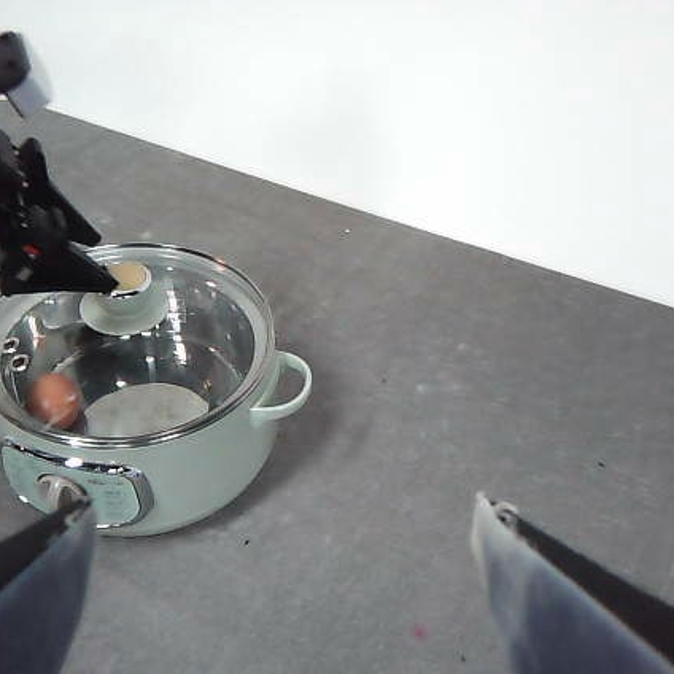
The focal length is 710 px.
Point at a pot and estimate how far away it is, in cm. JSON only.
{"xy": [131, 398], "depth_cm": 67.6}
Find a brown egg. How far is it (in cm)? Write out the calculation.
Pixel: (53, 398)
Edges: (32, 386), (80, 413)
Size in pixels = sqrt((80 - 32)^2 + (413 - 386)^2) = 55 px
Physical size ≈ 4.7 cm
Distance from the camera = focal length * physical size / size in pixels = 710 * 4.7 / 55 = 60.7 cm
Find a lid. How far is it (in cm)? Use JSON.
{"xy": [140, 364], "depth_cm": 67.7}
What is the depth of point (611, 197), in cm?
80.5
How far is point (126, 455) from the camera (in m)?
0.509
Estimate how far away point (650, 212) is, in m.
0.795
